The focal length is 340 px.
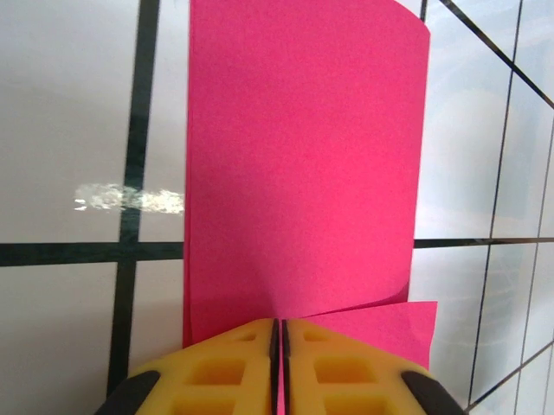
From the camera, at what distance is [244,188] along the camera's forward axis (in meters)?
0.084

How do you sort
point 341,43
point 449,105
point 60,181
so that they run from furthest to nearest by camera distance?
1. point 449,105
2. point 341,43
3. point 60,181

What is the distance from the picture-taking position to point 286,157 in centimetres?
9.1

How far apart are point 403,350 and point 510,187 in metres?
0.137

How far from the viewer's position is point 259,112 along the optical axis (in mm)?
85

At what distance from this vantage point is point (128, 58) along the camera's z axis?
65 millimetres

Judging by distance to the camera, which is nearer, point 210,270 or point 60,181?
point 60,181

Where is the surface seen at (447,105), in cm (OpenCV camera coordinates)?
(7.5, -4.5, 14.8)

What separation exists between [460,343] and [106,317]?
0.183 m

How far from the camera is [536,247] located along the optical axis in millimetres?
258

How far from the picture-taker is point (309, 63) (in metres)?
0.093

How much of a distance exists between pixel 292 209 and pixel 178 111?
0.129 ft

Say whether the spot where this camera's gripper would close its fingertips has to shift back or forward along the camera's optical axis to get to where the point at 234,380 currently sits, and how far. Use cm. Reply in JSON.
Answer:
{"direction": "back", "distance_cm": 2.2}

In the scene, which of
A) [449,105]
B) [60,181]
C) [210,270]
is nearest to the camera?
[60,181]

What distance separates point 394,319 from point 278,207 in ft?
0.238

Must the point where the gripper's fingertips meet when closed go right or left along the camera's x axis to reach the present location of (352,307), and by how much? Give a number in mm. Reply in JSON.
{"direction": "right", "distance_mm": 25}

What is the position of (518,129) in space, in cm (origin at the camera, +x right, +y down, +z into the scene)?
(14.8, -4.9, 20.7)

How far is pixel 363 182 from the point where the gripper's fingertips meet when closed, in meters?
0.055

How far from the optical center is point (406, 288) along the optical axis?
0.136 m

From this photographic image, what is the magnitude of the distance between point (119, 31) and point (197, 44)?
16mm

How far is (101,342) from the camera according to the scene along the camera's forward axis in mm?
68

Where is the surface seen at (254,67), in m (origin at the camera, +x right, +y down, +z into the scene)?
(-0.005, -0.034, 0.082)

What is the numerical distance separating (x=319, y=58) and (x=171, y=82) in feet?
0.147

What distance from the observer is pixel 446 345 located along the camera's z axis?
171 mm

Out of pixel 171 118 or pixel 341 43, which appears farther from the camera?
pixel 341 43

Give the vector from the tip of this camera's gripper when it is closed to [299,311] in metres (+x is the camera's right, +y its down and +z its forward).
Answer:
(0.006, -0.004, 0.006)

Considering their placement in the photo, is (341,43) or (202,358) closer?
(202,358)
